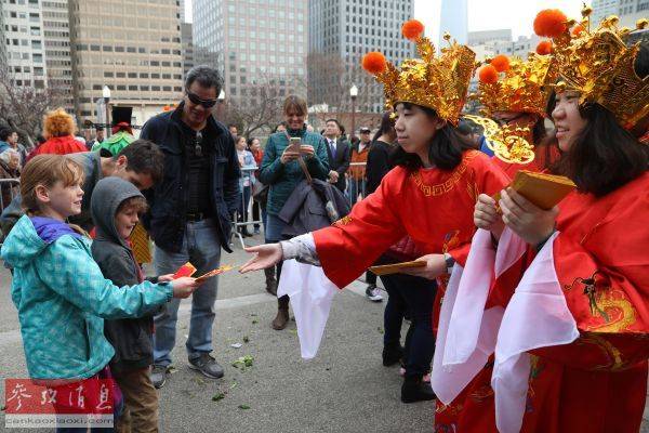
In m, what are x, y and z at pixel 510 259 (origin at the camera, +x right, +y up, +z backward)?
(0.68, -0.16, -1.73)

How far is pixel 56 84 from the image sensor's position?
4316cm

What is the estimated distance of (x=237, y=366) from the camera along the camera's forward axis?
388 centimetres

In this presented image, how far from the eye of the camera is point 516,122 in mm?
3859

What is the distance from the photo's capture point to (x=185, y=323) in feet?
15.8

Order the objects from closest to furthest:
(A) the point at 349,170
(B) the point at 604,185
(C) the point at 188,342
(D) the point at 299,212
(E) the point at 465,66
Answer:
(B) the point at 604,185 → (E) the point at 465,66 → (C) the point at 188,342 → (D) the point at 299,212 → (A) the point at 349,170

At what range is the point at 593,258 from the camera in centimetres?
145

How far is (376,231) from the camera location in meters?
2.63

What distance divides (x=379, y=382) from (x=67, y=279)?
7.87ft

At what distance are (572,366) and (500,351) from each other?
231mm

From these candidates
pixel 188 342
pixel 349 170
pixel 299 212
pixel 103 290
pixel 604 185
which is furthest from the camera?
pixel 349 170

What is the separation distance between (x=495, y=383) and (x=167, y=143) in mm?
2731

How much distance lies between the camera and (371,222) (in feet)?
8.67

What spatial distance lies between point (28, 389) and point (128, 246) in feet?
2.89

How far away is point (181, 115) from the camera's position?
3486 millimetres

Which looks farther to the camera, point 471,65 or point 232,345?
point 232,345

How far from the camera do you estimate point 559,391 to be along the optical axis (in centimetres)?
159

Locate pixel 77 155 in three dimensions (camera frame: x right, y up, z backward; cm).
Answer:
(-176, 44, -338)

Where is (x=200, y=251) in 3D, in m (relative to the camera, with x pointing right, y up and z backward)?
(-0.95, -0.27, -3.63)

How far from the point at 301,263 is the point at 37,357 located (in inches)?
55.0

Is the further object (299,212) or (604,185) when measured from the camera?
(299,212)

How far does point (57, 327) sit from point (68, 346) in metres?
0.10

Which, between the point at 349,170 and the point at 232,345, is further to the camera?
the point at 349,170
